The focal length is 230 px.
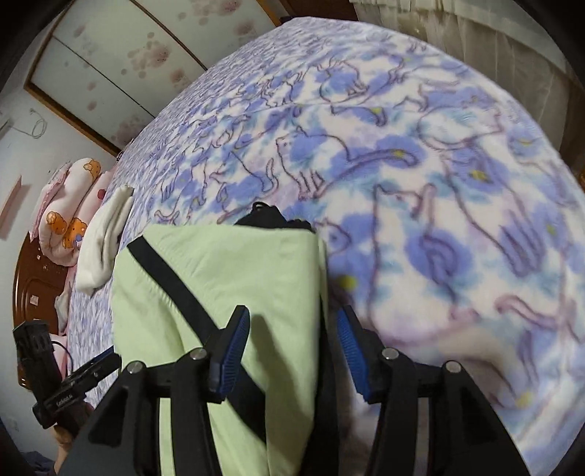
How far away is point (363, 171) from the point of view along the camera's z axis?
0.556ft

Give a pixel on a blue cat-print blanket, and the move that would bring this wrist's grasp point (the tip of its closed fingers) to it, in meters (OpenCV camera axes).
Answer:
(420, 190), offset (0.093, -0.082, 0.013)

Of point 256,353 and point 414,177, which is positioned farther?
point 414,177

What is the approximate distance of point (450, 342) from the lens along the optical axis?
0.335 feet

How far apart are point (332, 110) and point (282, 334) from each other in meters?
0.224

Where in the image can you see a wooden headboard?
[27, 278]

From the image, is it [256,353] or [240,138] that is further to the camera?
[240,138]

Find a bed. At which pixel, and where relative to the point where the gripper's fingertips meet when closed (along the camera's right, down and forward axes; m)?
(420, 154), offset (0.103, -0.117, 0.022)

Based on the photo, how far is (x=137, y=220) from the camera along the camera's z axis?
40.8cm

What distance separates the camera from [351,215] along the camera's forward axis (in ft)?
0.537

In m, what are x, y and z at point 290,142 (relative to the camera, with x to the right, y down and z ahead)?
(-0.004, -0.121, 0.227)

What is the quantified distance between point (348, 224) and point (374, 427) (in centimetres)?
14.6

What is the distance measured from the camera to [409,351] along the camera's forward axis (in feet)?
0.374

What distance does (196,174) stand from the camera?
0.322m

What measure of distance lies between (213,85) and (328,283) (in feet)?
2.744

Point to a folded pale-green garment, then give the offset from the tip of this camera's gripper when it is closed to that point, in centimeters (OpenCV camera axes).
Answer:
(234, 278), offset (-4.1, -1.9, 1.9)

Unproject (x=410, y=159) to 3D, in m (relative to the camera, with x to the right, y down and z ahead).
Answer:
(0.095, -0.076, 0.153)

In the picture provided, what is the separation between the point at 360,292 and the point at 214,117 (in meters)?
0.454

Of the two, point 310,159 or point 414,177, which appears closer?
point 414,177

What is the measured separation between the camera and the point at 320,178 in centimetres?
19.1

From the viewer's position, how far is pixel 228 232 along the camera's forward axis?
0.534 feet
